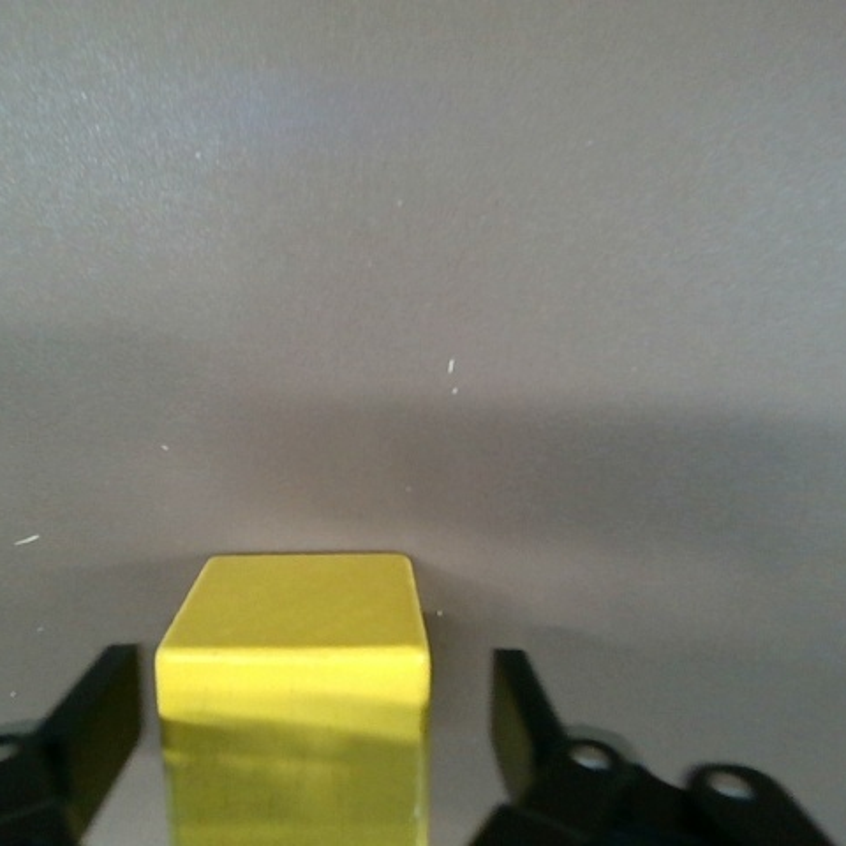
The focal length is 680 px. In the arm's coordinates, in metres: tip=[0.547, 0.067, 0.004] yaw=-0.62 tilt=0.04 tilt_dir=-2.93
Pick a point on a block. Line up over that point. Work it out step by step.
Block: pixel (296, 679)
Spot straight below the gripper: (322, 674)
Gap right in the image ≈ -0.002 m
Gap up in the image ≈ 0.020 m
Image right, in the arm's axes = (cos(yaw), sin(yaw)) = (cos(-0.62), sin(-0.62)) = (0.814, -0.581)
Image up, in the arm's axes = (-sin(yaw), cos(yaw)) = (0.581, 0.814)
Move = gap right × image right + gap up × image up = -0.002 × (0.814, -0.581) + 0.020 × (0.581, 0.814) = (0.010, 0.017) m
Goal = tip + move = (0.547, 0.067) + (0.010, 0.017) = (0.557, 0.084) m
Distance to move = √(0.010² + 0.017²) = 0.01972 m
Lined up before the move (within 0.02 m)? 0.01972 < 0.02, so yes
